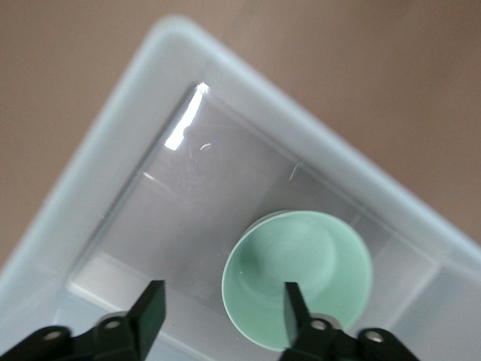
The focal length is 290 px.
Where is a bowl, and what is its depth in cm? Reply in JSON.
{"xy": [308, 263], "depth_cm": 27.4}
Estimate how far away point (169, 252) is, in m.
0.264
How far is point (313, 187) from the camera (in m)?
0.263
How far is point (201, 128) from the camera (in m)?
0.246
